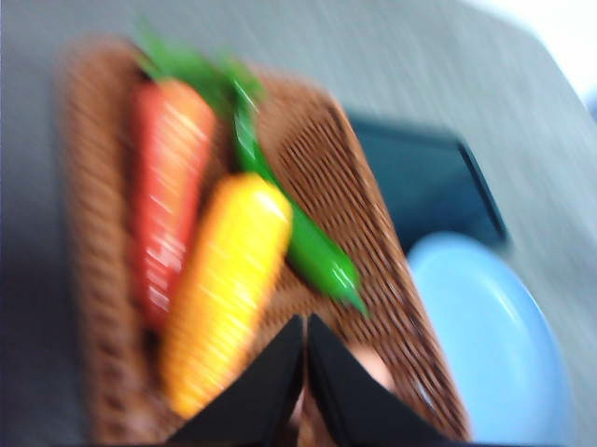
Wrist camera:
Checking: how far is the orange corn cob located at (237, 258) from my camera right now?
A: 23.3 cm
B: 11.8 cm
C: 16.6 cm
A
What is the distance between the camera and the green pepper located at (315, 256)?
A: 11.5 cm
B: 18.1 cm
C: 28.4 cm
C
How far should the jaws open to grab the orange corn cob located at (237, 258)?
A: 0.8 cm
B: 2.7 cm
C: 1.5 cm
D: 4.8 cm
D
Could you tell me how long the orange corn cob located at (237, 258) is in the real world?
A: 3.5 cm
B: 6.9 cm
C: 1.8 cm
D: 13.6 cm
D
